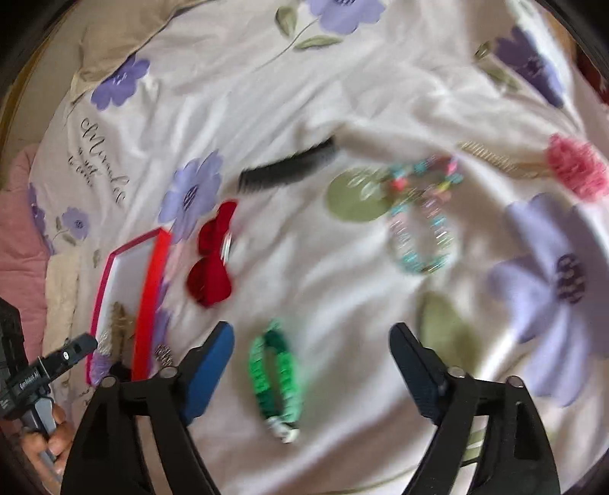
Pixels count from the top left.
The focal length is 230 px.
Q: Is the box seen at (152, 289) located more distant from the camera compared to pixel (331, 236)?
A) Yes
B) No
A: A
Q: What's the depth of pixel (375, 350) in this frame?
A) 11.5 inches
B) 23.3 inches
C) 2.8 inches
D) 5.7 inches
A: D
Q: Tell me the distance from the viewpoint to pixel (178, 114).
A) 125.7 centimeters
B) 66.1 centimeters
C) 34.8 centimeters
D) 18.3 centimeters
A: C
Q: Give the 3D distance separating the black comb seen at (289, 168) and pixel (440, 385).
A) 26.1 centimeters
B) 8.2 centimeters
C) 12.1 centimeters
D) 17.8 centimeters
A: A
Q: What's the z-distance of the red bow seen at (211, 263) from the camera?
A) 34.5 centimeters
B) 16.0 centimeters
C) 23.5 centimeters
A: C
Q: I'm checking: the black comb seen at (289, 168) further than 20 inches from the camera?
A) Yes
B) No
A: B
